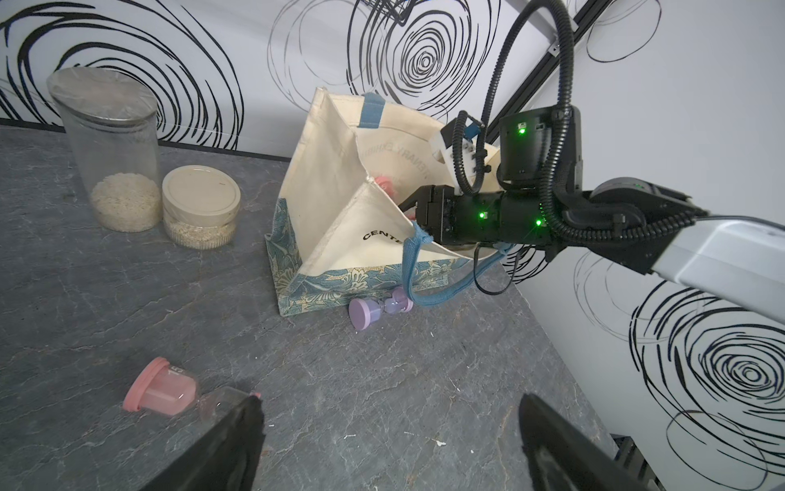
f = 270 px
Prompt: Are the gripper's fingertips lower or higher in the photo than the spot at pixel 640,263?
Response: lower

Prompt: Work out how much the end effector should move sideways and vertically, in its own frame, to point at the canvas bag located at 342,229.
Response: 4.8 cm left, then 2.2 cm down

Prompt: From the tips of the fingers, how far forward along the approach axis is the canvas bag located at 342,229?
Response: 19.4 cm

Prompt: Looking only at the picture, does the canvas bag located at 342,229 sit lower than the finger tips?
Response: no

